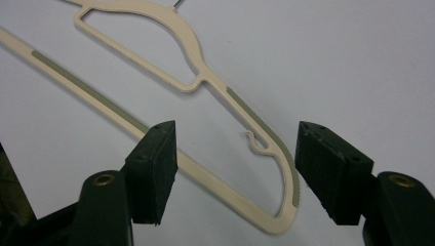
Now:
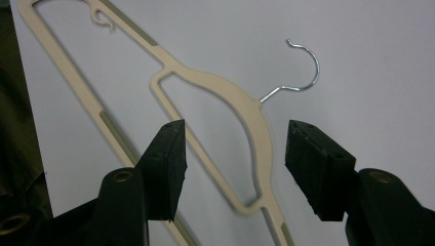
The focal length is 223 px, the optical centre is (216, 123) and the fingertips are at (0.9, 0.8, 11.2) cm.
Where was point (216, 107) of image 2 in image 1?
[142, 24]
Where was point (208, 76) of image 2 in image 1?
[124, 3]
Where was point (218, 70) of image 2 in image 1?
out of view
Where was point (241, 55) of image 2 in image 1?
out of view
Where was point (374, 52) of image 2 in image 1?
out of view
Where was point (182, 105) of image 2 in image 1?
[112, 33]
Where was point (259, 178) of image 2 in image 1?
[192, 59]
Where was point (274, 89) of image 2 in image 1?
out of view
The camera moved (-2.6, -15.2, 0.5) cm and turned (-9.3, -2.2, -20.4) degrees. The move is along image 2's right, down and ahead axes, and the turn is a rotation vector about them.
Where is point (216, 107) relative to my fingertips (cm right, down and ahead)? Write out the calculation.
Same point in image 1: (142, 24)
Lens distortion: small
Without the rotation = (142, 24) rotated by (9.3, 2.2, 20.4) degrees = (194, -42)
Disparity in y = -42 - 107 = -149 px
Pixels from centre = -42 - 123 = -165 px
Depth = (focal length · move down - pixels from centre · move ahead) / disparity = (223 · (-15.2) - (-165) · 0.5) / (-149) = (-3389.6 - (-82.5)) / (-149) = -3307.1 / (-149) = 22.2 cm
Right of the camera = (x - centre x) · depth / focal length = (216 - 216) · 22.2 / 223 = 0.0 cm
Down from the camera = (y - centre y) · depth / focal length = (107 - 123) · 22.2 / 223 = -1.6 cm
From the fingertips = (right, down, depth) - fingertips = (0.0, -1.6, 22.2) - (0.9, 0.8, 11.2) = (-0.9, -2.4, 11.0) cm
Between the fingers? no
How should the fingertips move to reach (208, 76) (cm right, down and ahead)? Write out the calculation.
Same point in image 1: (124, 3)
Lens distortion: small
Without the rotation = (124, 3) rotated by (9.3, 2.2, 20.4) degrees = (182, -73)
Disparity in y = -73 - 76 = -149 px
Pixels from centre = -73 - 123 = -196 px
Depth = (focal length · move down - pixels from centre · move ahead) / disparity = (223 · (-15.2) - (-196) · 0.5) / (-149) = (-3389.6 - (-98)) / (-149) = -3291.6 / (-149) = 22.1 cm
Right of the camera = (x - centre x) · depth / focal length = (208 - 216) · 22.1 / 223 = -0.8 cm
Down from the camera = (y - centre y) · depth / focal length = (76 - 123) · 22.1 / 223 = -4.7 cm
From the fingertips = (right, down, depth) - fingertips = (-0.8, -4.7, 22.1) - (0.9, 0.8, 11.2) = (-1.7, -5.5, 10.9) cm
Between the fingers? no
